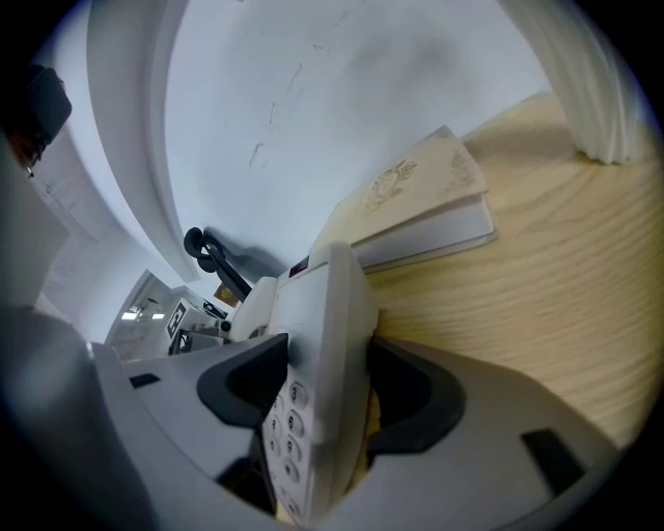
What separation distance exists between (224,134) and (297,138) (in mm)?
187

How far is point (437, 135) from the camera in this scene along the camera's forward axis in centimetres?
12.2

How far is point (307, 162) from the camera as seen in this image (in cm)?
27.2

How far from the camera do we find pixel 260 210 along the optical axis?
16.44 inches

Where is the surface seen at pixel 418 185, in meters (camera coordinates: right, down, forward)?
(0.066, -0.059, 0.104)

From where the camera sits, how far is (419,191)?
9.9cm

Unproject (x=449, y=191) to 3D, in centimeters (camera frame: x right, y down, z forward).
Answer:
(7.1, -4.2, 7.6)

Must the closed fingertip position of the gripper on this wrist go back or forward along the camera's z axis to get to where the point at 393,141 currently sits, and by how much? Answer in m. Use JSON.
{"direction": "forward", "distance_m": 0.093}

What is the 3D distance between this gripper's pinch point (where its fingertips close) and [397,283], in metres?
0.076

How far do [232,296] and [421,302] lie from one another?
1.630 metres

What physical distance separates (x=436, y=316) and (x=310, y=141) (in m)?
0.311

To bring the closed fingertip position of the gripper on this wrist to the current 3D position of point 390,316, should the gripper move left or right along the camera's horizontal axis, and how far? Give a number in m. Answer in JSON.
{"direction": "right", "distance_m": 0.054}

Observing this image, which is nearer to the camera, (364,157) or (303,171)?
(364,157)

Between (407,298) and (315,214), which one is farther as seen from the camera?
(315,214)

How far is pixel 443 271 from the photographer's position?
0.102m

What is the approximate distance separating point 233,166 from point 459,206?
0.450 metres

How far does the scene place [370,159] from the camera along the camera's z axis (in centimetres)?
23.4

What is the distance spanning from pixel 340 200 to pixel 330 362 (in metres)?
0.309

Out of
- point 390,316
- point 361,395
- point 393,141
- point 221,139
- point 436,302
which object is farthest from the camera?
point 221,139

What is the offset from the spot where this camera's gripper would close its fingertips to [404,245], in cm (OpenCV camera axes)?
(6.4, -6.6, 1.1)

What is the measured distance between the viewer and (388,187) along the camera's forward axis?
0.468 feet

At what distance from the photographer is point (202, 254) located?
0.556 metres

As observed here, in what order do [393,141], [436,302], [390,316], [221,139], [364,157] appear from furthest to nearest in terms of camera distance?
[221,139], [364,157], [393,141], [390,316], [436,302]

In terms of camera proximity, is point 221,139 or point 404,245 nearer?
point 404,245

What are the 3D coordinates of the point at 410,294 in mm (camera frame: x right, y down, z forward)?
(62, 25, 115)

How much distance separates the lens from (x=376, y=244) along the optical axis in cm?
12.7

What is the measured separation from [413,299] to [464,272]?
0.042 m
